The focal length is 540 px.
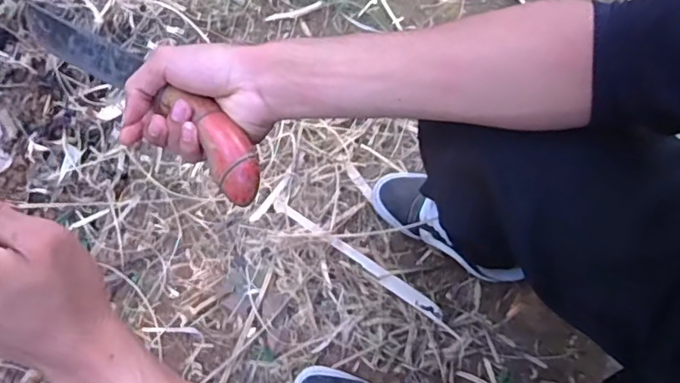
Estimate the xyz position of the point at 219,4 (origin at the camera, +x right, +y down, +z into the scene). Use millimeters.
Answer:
(-226, -353, 1016)

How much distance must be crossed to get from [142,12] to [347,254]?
599 mm

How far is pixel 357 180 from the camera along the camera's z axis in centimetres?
90.4

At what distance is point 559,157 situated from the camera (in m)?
0.433

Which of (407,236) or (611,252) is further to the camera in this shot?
(407,236)

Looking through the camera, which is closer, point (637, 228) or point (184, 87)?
point (184, 87)

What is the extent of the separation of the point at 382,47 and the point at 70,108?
33.35 inches

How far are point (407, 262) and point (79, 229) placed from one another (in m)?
0.586

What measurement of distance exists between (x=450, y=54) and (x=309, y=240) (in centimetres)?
54.0

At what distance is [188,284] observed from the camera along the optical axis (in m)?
0.885

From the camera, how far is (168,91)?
406 millimetres

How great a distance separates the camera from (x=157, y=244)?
916 millimetres

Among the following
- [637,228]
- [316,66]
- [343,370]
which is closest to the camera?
[316,66]

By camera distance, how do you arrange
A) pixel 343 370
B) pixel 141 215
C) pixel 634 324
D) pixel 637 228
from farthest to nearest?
pixel 141 215, pixel 343 370, pixel 634 324, pixel 637 228

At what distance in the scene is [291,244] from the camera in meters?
0.871

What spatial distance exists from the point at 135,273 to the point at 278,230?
0.846 ft

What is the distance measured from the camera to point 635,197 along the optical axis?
1.395 feet

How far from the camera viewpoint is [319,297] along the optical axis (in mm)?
861

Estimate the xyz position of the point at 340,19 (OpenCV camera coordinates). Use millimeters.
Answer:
(1, -325, 1018)

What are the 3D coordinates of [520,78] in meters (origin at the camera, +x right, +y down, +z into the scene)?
(0.124, -0.078, 0.372)

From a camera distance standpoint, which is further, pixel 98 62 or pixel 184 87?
pixel 98 62

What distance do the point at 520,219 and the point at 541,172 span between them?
0.171ft

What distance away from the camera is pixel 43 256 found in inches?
11.34
